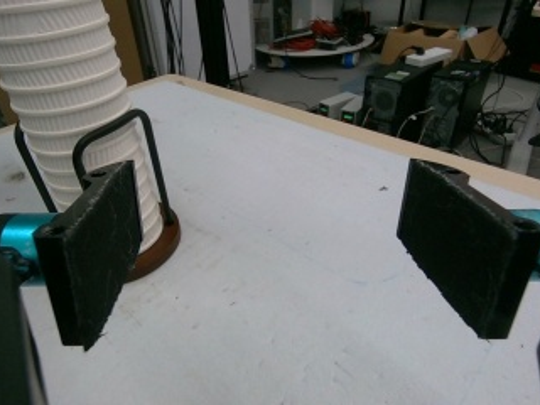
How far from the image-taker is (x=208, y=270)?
300 mm

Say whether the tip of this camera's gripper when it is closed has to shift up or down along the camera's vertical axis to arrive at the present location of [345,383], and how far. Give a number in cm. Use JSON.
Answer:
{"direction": "down", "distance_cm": 10.2}

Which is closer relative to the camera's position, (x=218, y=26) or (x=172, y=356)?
(x=172, y=356)

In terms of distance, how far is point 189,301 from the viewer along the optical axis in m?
0.275

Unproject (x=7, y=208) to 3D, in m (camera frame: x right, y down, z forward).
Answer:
(-0.291, 0.007, 0.382)

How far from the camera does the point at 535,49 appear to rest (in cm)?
240.7

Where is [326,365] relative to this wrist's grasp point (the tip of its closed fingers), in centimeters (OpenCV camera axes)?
(3.5, 9.6, 12.0)

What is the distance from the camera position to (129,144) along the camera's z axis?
0.261 metres

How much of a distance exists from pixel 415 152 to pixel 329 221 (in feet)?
0.590

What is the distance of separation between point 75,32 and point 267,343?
226mm

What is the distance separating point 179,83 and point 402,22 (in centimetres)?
282.3

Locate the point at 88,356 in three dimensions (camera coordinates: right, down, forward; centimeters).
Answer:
(-12.2, 10.4, 23.7)

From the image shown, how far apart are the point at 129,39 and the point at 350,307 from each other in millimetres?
2051

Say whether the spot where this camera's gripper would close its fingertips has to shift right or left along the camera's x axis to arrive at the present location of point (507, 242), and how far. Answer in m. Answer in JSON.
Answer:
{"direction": "right", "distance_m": 0.044}

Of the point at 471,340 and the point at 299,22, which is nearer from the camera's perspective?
the point at 471,340

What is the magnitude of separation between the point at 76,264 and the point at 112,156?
202mm

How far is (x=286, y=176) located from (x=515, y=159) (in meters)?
1.451

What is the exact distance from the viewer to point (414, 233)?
106mm

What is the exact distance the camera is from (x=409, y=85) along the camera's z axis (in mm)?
1547

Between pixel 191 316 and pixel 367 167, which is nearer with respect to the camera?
pixel 191 316

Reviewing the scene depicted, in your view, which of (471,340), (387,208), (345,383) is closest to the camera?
(345,383)

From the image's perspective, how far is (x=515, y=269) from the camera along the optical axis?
0.073 metres

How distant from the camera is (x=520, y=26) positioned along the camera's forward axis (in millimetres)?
2425

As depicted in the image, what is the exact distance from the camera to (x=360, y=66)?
9.382 feet

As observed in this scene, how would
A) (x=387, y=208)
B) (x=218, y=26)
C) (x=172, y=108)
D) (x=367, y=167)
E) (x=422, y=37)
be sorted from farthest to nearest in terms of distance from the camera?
(x=422, y=37), (x=218, y=26), (x=172, y=108), (x=367, y=167), (x=387, y=208)

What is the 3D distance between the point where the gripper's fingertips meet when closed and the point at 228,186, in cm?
29.3

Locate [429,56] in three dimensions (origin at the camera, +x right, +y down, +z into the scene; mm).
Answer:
(693, -639, 1655)
